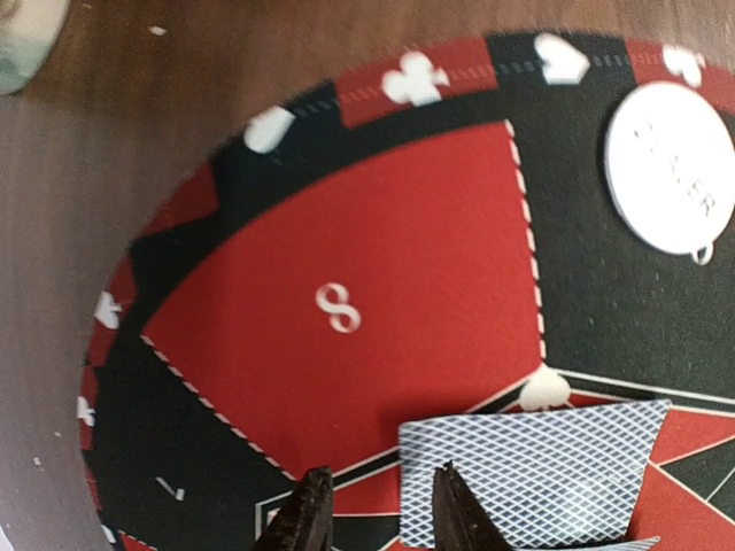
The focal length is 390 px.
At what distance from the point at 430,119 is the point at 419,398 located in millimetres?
77

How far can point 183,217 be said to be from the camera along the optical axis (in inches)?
4.25

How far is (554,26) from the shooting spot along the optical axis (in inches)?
3.30

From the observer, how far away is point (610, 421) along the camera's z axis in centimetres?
9.9

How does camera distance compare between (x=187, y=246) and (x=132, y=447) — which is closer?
(x=187, y=246)

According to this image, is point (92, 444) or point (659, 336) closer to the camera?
point (659, 336)

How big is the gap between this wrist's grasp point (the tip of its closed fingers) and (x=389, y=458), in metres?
0.021

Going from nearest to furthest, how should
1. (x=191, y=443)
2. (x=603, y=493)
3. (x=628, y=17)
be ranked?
(x=628, y=17), (x=603, y=493), (x=191, y=443)

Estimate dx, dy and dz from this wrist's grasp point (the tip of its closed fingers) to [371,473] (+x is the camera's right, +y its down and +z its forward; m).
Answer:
(-0.003, 0.009, 0.023)

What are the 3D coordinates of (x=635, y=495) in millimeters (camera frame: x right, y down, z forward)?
(90, 73, 101)

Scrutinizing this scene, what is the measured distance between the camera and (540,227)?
94 mm

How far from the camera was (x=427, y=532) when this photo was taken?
0.115m

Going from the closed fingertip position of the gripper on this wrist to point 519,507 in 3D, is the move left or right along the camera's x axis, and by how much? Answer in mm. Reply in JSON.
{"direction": "right", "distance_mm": 45}

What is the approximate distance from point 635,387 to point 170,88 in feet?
0.576

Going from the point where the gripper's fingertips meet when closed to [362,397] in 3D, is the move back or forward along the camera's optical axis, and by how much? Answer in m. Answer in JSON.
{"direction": "forward", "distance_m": 0.017}

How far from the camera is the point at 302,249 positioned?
104mm

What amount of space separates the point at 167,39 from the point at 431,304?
0.124 m

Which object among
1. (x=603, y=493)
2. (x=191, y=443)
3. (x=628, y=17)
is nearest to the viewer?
(x=628, y=17)

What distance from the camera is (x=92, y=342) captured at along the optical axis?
0.125 metres

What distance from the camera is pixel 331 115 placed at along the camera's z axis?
0.096 m

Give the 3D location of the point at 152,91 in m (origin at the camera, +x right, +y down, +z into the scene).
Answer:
(-0.077, -0.066, 0.104)

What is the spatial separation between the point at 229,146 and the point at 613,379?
5.22 inches

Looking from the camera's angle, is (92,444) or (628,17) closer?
(628,17)

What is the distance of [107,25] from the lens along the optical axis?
10.1 centimetres

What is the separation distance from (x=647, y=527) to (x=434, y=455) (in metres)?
0.100

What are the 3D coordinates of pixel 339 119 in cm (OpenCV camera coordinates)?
(-1.1, -4.4, 9.6)

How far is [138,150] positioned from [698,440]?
0.221 meters
